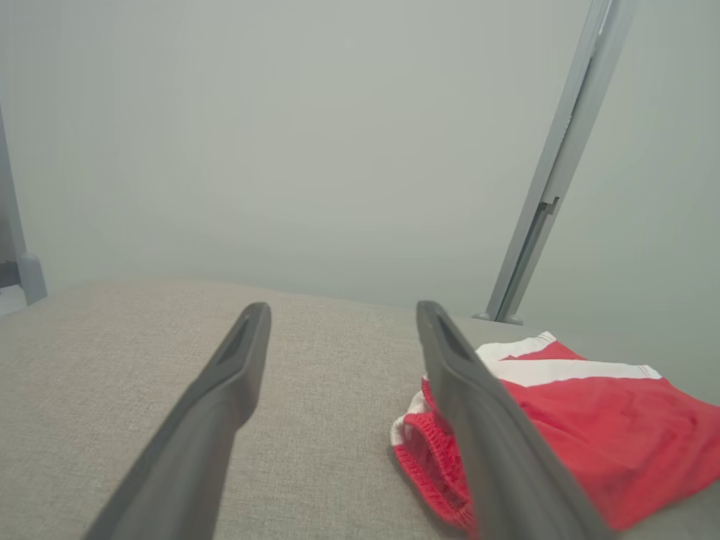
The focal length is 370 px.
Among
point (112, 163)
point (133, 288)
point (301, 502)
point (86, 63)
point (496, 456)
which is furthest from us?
point (112, 163)

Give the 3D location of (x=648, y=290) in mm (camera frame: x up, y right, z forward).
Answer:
(-43, 607, 773)

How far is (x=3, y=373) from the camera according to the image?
266 millimetres

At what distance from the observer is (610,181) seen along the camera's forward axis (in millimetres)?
695

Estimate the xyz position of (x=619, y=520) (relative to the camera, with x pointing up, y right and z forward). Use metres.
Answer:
(-0.151, 0.158, 0.213)

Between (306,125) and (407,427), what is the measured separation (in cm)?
54.5

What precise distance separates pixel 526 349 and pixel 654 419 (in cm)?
13.6

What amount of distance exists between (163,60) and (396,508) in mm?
695

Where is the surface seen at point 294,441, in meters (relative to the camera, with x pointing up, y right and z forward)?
(-0.117, -0.044, 0.244)

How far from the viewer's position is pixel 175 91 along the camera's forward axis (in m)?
0.606

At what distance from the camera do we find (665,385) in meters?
0.337

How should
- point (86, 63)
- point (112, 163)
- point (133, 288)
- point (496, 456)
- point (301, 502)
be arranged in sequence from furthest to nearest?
point (112, 163), point (86, 63), point (133, 288), point (301, 502), point (496, 456)

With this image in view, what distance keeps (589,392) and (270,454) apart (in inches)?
10.04

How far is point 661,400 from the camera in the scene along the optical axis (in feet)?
0.979

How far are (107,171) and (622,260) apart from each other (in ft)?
3.287

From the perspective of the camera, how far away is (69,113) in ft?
1.993

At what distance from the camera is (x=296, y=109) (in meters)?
0.628

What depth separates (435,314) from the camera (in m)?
0.098

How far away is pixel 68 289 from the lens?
0.403 m

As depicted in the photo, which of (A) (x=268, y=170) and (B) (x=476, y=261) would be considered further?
(B) (x=476, y=261)

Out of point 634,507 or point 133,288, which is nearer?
point 634,507

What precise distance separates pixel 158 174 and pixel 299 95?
28.8 centimetres

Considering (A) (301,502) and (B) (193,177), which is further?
(B) (193,177)
